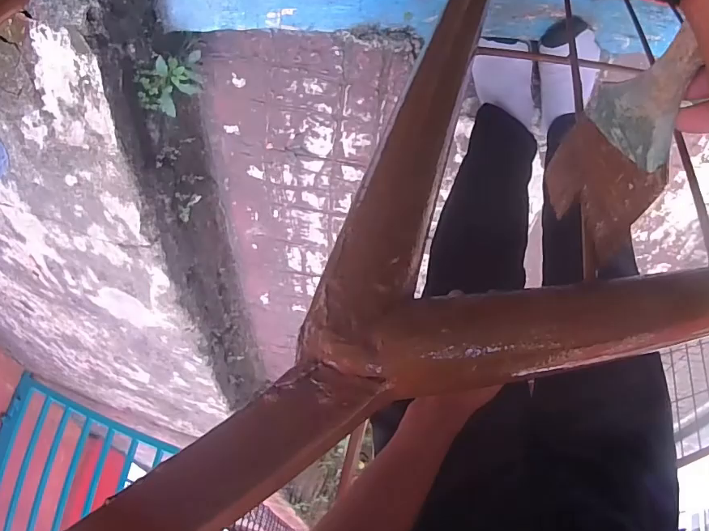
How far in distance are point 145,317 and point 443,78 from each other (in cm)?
88.4

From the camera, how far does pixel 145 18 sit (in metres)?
0.583

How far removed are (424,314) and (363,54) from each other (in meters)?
0.593

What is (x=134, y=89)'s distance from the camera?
61.3cm

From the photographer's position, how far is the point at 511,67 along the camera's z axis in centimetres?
79.4

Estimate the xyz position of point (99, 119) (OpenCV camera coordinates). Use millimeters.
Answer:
(-347, -175, 577)

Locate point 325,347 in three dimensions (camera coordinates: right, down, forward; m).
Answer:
(-0.012, 0.033, 0.200)

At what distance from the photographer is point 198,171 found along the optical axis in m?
0.868

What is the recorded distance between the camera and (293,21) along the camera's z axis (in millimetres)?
651

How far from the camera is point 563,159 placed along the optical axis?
27.4cm

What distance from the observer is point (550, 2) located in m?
0.695

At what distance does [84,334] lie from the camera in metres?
1.236

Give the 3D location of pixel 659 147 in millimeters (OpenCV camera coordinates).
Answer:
(139, -54, 195)

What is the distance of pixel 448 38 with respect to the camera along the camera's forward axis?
15.00 inches
